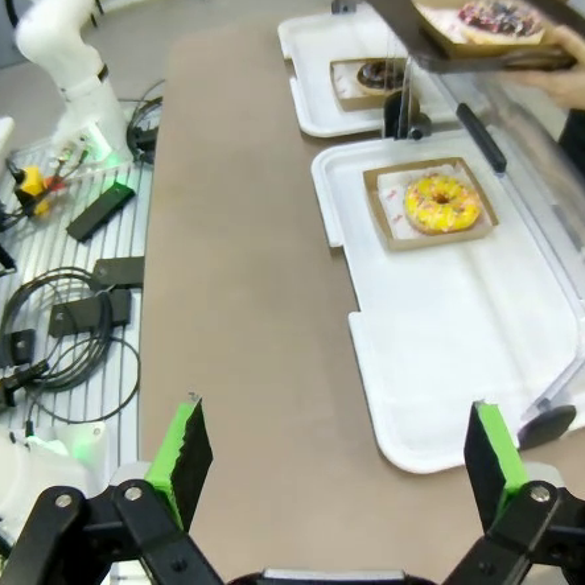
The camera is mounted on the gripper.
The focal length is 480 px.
How wide is the yellow donut, for grasping purposes in centimeters? Round it.
10 centimetres
the depth at the yellow donut in centimeters? Round it.
58 centimetres
